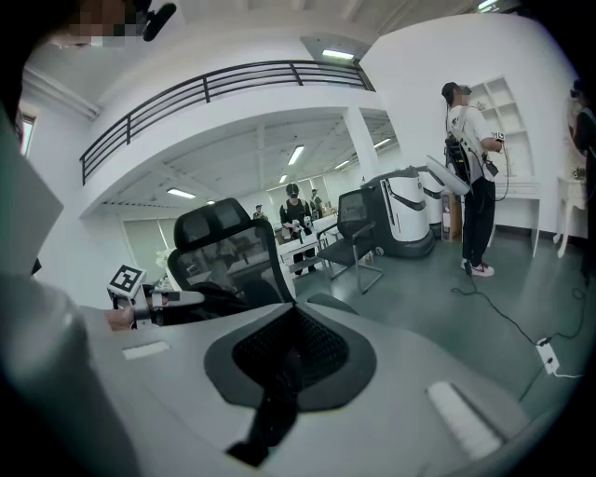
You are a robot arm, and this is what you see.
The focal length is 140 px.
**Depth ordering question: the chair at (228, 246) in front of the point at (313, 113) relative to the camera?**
yep

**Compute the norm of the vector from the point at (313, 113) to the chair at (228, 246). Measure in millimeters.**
2383 mm

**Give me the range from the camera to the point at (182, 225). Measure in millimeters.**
530 mm

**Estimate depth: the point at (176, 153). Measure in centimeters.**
176.7 cm

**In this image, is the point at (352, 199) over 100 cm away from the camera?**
yep

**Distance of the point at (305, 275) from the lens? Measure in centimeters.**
206.1 cm

